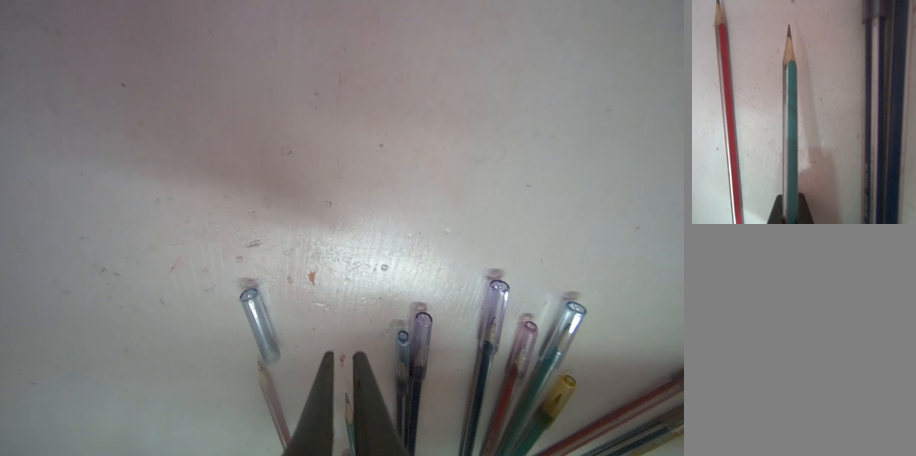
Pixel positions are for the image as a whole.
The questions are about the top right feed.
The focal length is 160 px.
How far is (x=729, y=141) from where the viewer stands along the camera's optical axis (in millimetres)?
111

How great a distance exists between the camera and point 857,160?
84 mm

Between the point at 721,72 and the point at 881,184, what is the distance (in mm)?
113

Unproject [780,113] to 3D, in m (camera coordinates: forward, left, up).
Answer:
(0.097, 0.015, -0.001)

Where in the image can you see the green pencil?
(792, 129)

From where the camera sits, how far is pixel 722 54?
0.343 ft

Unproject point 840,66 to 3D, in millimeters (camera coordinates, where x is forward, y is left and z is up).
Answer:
(82, -18, 21)

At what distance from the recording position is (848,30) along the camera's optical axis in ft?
0.258

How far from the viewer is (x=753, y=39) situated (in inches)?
3.85

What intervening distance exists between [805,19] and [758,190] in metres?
0.104

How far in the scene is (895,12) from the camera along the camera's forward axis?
70 mm

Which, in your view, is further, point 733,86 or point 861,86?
point 733,86

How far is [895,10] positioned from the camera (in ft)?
0.228

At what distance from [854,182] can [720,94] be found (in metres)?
0.102

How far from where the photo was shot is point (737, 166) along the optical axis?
0.114m

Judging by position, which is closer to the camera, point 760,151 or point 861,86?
point 861,86
